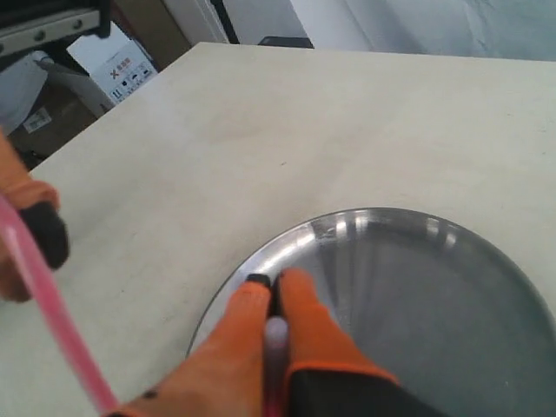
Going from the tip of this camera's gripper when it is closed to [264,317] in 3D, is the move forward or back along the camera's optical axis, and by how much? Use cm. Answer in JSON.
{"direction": "back", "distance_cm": 2.9}

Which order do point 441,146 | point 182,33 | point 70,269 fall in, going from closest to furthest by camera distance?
point 441,146 → point 70,269 → point 182,33

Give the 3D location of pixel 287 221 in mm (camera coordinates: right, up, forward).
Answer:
(12, -35, 465)

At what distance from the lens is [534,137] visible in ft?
1.356

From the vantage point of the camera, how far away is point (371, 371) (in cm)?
7.2

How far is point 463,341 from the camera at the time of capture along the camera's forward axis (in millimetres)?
299

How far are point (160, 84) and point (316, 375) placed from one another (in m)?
0.989

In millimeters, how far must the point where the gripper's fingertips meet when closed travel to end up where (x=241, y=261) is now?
290

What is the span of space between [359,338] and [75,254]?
0.429 metres

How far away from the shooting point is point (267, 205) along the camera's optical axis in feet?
1.645

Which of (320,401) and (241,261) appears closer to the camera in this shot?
(320,401)

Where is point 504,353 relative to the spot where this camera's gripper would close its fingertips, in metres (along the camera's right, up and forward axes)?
(0.149, -0.075, 0.162)

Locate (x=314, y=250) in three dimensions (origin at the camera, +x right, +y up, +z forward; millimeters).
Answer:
(35, -57, 401)

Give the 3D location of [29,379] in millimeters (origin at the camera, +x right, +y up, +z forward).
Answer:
(-260, -199, 453)

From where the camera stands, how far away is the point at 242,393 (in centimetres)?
6.4

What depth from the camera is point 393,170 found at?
0.458m

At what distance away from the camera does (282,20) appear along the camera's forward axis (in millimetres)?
1266

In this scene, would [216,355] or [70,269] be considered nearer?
[216,355]

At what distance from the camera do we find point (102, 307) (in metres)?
0.488

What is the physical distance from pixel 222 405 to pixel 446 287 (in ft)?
1.011

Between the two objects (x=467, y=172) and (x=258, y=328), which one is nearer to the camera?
(x=258, y=328)

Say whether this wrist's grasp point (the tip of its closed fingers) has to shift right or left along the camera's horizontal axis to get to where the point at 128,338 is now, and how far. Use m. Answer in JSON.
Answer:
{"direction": "left", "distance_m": 0.150}

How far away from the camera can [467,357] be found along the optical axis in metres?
0.291

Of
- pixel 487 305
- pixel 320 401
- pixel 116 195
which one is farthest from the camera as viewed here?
pixel 116 195

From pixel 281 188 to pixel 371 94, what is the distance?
19.4cm

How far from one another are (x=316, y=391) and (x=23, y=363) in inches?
20.65

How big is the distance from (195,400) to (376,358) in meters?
0.283
